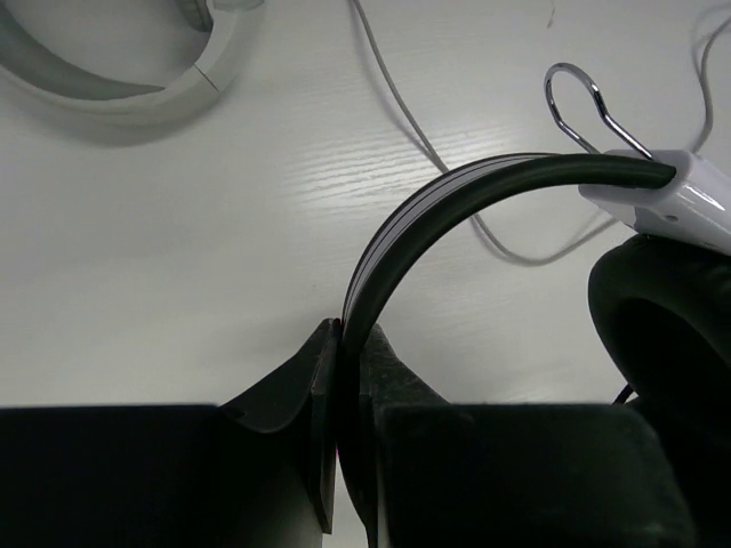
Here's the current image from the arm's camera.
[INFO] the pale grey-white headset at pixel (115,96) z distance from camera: 0.270 metres
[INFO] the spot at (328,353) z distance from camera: 0.110 metres
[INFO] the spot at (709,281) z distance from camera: 0.123 metres
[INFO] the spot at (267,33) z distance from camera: 0.330 metres
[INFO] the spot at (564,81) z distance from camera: 0.374 metres
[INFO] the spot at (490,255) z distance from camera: 0.361 metres
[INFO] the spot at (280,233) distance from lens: 0.331 metres
